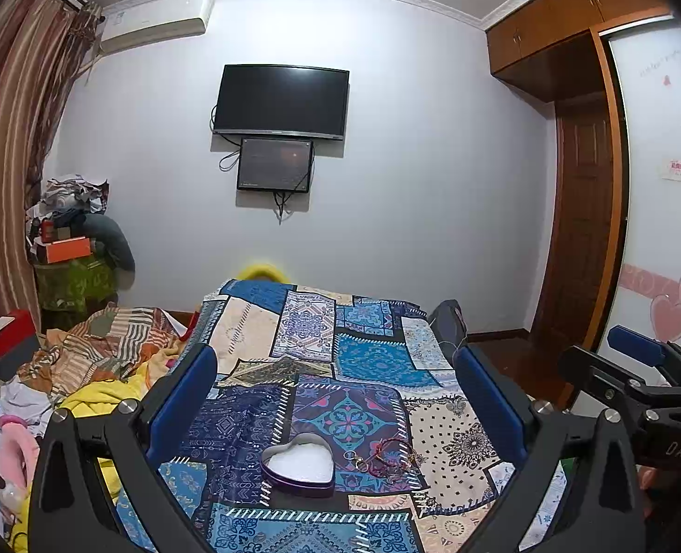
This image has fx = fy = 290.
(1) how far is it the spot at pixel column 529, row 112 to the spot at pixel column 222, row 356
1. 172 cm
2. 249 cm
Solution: 2
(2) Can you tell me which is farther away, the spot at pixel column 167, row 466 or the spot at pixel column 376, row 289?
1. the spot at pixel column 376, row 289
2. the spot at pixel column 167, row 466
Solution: 1
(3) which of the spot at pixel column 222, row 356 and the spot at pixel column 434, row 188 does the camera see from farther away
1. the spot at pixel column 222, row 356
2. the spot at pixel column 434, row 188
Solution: 2
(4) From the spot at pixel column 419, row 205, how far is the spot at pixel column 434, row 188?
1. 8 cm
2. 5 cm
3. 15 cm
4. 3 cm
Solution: 3
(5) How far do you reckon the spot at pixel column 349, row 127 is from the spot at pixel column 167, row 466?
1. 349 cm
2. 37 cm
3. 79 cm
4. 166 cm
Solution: 4
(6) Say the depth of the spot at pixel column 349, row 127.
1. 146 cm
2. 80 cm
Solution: 1
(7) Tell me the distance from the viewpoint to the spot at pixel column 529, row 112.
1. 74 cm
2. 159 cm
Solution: 2
